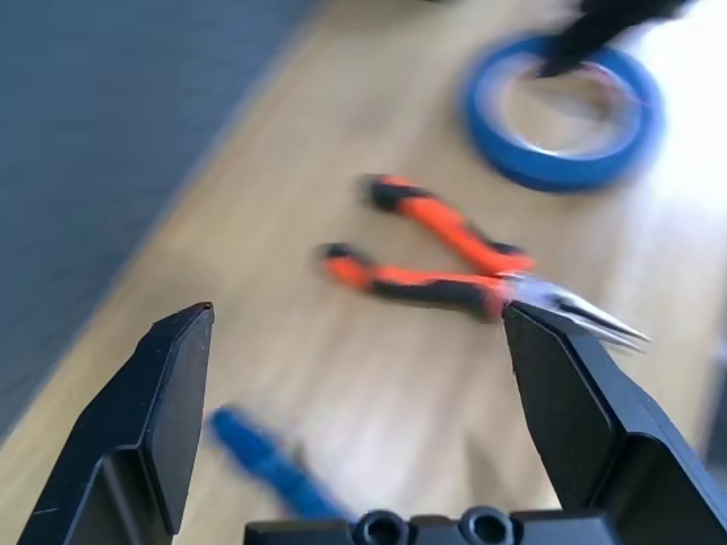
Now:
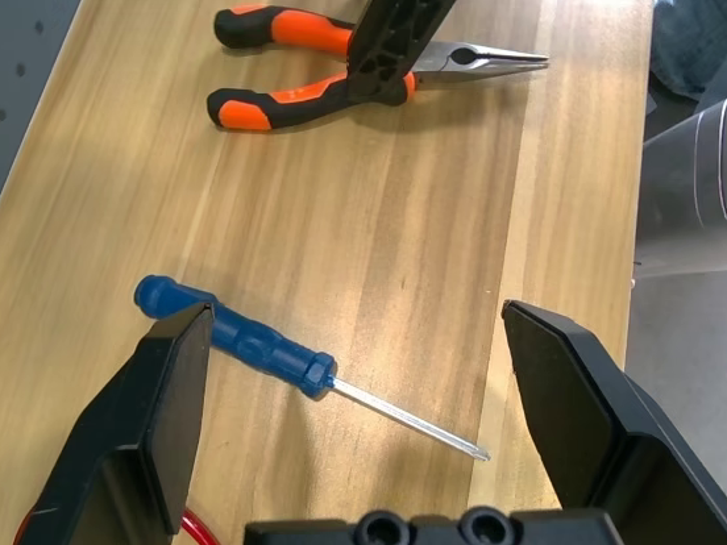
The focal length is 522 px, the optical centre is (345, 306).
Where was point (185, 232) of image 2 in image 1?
[265, 366]
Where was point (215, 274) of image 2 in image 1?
[282, 410]
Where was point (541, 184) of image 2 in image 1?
hidden
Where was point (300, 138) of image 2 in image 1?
[390, 304]
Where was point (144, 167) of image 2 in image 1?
[244, 296]
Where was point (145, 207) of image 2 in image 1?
[236, 334]
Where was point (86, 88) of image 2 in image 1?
[213, 213]
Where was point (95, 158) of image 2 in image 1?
[204, 278]
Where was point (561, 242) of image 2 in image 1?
hidden
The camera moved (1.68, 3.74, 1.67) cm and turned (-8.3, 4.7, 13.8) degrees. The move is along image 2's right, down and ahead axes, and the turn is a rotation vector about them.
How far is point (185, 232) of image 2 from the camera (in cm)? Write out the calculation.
Match in image 1: (265, 366)
Lens distortion: small
Corrected for the turn = (265, 366) rotated by (8.3, -4.7, -13.8) degrees = (230, 314)
Parallax in y = 314 - 232 = 82 px
Pixels from centre = 314 - 306 = 8 px
Depth = (focal length · move down - pixels from centre · move ahead) / parallax = (522 · 3.74 - 8 · 1.67) / 82 = (1952.28 - 13.36) / 82 = 1938.92 / 82 = 23.6 cm
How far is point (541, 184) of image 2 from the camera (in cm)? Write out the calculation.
Match in image 1: hidden, so can't triangulate
Depth by eye ≈ 23.8 cm
